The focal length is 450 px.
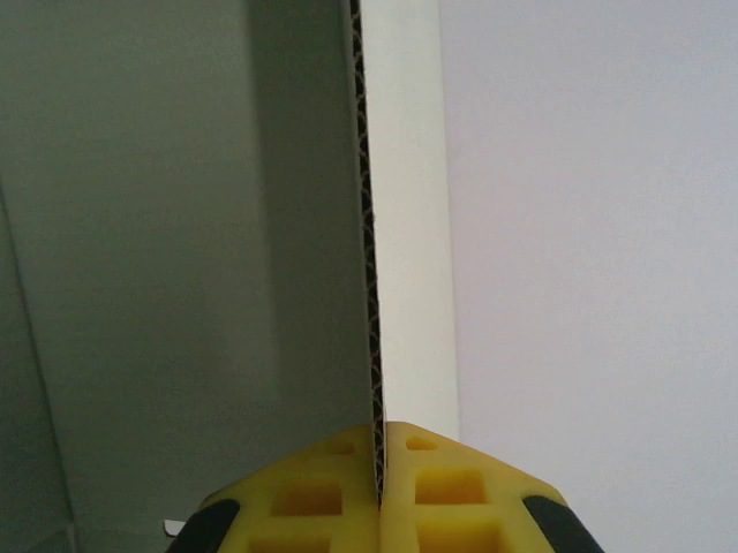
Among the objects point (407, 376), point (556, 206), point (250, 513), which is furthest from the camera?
point (556, 206)

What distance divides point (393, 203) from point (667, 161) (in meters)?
0.25

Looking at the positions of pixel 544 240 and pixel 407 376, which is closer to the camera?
pixel 407 376

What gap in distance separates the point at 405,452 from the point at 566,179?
42.2cm

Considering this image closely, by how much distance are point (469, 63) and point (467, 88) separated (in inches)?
0.95

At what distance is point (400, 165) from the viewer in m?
0.37

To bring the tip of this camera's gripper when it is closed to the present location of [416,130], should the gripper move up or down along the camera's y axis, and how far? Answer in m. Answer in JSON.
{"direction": "up", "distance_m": 0.166}

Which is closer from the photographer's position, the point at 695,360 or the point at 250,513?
the point at 250,513

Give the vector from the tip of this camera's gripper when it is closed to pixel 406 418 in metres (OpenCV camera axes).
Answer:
(0.028, 0.082, 0.275)

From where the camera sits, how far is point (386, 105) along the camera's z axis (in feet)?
1.13

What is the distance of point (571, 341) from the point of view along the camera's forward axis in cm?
45.0

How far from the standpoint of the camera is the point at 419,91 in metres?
0.41

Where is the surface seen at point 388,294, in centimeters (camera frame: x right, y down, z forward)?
(1.2, 1.4, 34.2)

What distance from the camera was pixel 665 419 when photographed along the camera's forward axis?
42.0 centimetres

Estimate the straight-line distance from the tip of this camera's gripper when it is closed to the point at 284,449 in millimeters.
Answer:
30

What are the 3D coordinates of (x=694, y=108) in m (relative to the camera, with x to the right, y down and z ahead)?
(0.279, -0.144, 0.385)

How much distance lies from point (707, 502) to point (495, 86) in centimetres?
44.5

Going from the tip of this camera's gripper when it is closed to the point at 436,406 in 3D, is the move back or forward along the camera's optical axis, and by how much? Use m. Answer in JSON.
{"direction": "forward", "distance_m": 0.346}

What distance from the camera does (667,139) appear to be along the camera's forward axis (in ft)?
1.30

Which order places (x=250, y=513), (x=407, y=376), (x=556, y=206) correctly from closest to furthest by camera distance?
(x=250, y=513) → (x=407, y=376) → (x=556, y=206)

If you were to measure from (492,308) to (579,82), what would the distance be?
0.23 m

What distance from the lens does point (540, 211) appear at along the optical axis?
450 millimetres

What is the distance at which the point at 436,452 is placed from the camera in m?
0.08

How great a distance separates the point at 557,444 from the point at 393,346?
242 mm

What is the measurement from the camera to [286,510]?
0.07 m

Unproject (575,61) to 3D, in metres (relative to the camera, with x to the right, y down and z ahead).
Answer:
(0.193, -0.202, 0.420)
